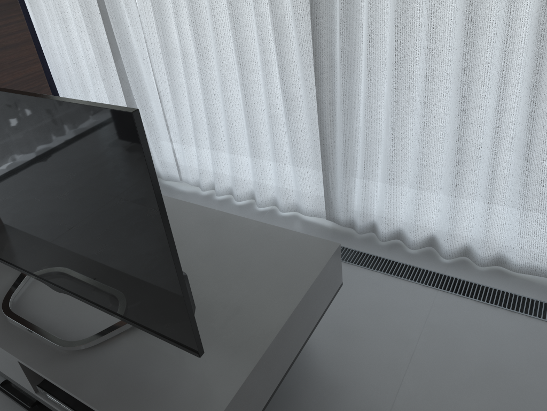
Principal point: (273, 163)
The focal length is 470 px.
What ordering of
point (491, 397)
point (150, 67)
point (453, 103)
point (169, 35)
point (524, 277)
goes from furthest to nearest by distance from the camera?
1. point (150, 67)
2. point (169, 35)
3. point (524, 277)
4. point (453, 103)
5. point (491, 397)

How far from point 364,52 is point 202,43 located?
2.97 ft

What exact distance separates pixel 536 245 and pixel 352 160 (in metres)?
0.88

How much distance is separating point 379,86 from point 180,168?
1533 mm

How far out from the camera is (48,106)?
1.05 m

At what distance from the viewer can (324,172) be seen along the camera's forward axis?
2.46 metres

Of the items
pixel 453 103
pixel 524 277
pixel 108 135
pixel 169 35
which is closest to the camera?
pixel 108 135

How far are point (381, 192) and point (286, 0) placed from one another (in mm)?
1029

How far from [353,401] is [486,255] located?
942mm

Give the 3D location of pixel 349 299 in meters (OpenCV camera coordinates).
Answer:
(0.34, 0.62, 2.15)

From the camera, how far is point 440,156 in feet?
6.95

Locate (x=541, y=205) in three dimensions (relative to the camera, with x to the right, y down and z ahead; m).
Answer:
(1.11, 0.18, 1.96)

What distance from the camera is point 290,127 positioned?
95.7 inches

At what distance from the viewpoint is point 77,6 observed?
292 centimetres

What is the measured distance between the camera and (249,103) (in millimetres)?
2510

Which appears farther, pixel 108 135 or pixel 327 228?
pixel 327 228

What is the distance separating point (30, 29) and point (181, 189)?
144 centimetres

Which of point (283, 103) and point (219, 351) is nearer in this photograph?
point (219, 351)

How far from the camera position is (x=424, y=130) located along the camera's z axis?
6.70ft

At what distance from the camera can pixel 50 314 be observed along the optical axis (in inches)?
61.6

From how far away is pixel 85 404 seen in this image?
1.27 m

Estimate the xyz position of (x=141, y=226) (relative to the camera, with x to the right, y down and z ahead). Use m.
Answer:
(-0.30, 0.14, 1.09)

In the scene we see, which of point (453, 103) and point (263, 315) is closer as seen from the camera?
point (263, 315)
